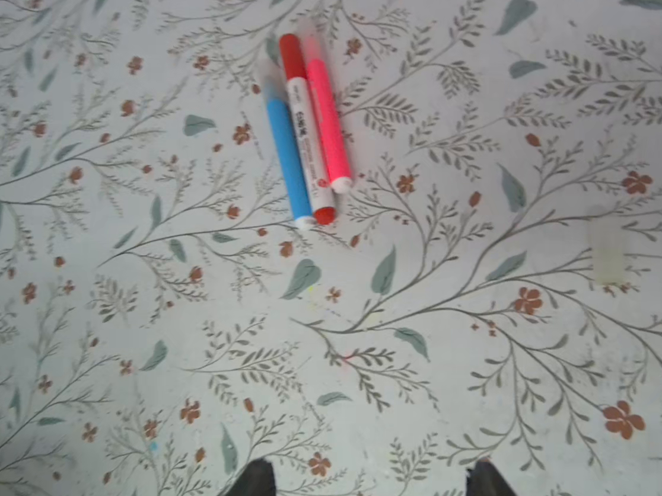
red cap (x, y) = 293,57
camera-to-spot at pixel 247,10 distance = 35.3 cm
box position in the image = no box in this image
